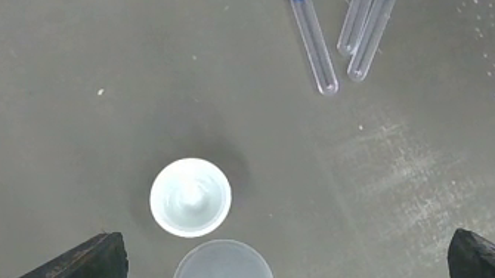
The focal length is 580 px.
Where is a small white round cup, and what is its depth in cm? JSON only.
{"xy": [189, 200], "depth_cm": 34.0}
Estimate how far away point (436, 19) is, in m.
0.395
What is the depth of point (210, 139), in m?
0.372
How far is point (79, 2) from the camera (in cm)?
36.9
